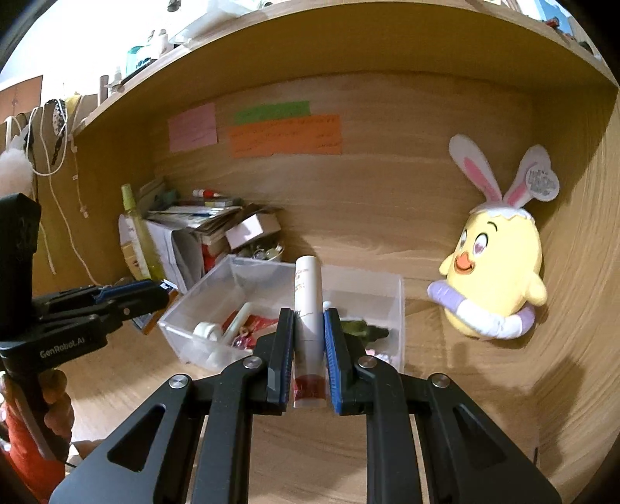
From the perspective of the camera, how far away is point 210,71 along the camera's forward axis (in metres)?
0.205

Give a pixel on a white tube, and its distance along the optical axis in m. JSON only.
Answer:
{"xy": [308, 309], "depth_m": 0.118}

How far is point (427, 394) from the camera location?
6.2 cm

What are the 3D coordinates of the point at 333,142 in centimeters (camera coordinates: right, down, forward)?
(4.4, -18.1, 34.5)

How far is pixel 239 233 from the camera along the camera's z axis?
1.294ft

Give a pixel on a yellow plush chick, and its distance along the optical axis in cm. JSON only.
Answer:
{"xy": [496, 279], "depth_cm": 20.3}

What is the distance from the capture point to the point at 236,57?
0.581ft

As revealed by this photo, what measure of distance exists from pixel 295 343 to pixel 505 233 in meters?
0.259

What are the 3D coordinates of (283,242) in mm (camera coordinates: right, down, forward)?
(-42, -29, 462)

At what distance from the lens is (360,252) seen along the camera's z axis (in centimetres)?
41.7

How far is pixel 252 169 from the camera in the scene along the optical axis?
41.5 centimetres

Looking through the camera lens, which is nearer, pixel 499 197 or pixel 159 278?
pixel 499 197

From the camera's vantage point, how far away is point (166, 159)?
1.534 feet

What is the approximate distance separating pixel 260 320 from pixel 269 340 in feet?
0.782

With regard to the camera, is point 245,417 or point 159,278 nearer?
point 245,417

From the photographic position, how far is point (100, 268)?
1.271 ft

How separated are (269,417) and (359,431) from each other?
0.308 feet

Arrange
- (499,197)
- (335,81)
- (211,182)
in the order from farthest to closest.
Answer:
(211,182) > (335,81) > (499,197)

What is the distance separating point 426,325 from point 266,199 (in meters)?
0.346
